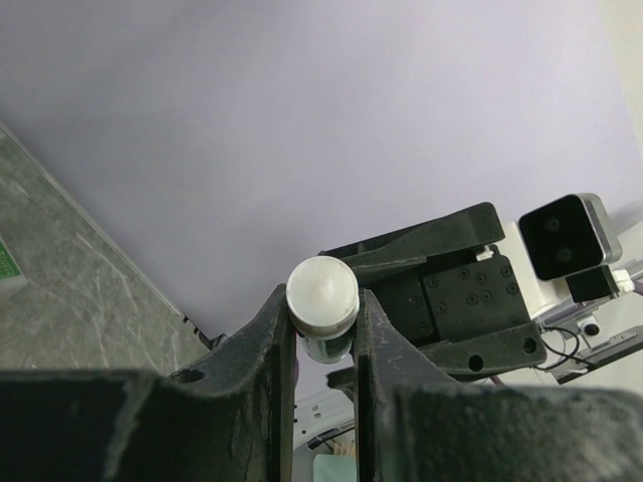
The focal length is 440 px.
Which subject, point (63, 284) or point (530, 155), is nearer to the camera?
point (63, 284)

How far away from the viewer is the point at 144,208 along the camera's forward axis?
0.787 metres

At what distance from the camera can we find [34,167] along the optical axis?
2.306 ft

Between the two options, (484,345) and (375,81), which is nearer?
(484,345)

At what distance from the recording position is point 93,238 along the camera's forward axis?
72.7cm

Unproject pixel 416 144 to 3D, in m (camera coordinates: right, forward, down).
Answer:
(0.163, 0.734, -0.166)

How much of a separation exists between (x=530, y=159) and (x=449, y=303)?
630 millimetres

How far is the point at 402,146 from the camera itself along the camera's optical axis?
2.410 feet

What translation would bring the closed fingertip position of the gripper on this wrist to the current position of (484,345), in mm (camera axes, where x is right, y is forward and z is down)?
(77, 59, 33)

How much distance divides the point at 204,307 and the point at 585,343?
0.736 meters

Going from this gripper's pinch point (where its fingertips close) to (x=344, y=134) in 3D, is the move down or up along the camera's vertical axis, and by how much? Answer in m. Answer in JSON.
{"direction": "up", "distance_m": 0.197}

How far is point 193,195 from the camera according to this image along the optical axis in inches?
30.50

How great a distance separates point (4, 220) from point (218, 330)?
0.414 m

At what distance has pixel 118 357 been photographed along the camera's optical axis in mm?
637

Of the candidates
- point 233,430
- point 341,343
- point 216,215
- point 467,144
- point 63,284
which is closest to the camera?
point 233,430

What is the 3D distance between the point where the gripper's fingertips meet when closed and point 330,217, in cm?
63.8

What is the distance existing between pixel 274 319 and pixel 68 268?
0.646 m

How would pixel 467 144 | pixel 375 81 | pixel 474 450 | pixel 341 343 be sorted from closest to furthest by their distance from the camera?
pixel 474 450
pixel 341 343
pixel 375 81
pixel 467 144

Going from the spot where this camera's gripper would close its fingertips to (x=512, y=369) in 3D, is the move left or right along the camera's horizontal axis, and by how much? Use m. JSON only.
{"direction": "right", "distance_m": 0.092}

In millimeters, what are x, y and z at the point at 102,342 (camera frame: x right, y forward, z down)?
(-308, 630, 144)

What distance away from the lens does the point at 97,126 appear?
0.734 meters

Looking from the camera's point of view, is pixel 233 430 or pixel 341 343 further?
pixel 341 343

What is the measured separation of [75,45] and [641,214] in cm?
105.6

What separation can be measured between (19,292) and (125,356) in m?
0.164

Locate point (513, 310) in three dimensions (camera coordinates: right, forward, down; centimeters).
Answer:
(10.2, 22.2, 3.7)

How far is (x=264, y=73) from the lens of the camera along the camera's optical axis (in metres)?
0.691

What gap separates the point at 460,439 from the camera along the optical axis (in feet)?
0.103
